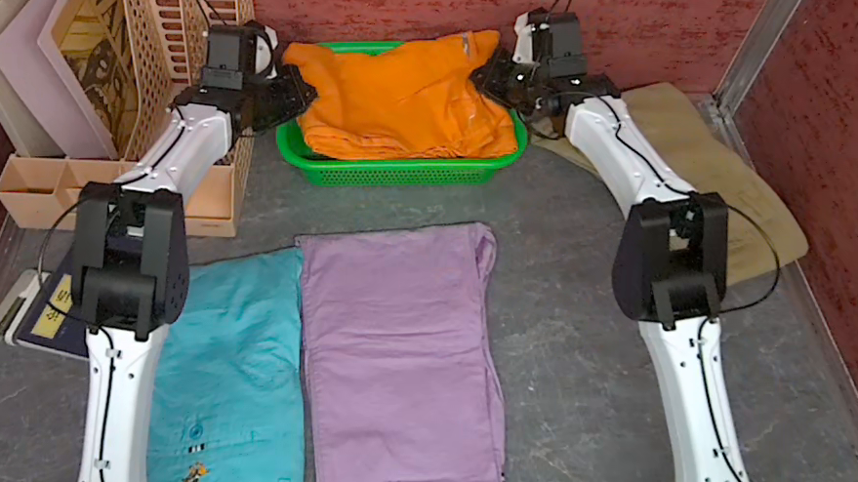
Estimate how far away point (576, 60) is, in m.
0.889
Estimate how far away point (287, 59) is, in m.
1.110
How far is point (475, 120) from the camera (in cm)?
106.2
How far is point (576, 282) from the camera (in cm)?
101.0
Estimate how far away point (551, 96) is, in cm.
85.1
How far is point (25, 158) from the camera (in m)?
1.022
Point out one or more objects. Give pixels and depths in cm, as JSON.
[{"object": "brown patterned book", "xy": [91, 39], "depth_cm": 99.8}, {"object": "teal folded shorts", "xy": [226, 451], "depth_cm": 82.3}, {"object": "lilac folder", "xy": [66, 124], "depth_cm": 97.5}]
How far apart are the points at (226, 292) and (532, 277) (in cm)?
43.0
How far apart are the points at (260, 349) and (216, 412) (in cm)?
9.1
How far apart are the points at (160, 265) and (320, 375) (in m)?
0.340
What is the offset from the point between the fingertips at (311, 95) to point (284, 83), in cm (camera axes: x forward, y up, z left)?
-10.1, 0.7, 3.0
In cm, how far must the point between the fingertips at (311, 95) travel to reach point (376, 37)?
18.2
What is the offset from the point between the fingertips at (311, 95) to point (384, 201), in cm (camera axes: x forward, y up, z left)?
2.3, -16.2, -11.0
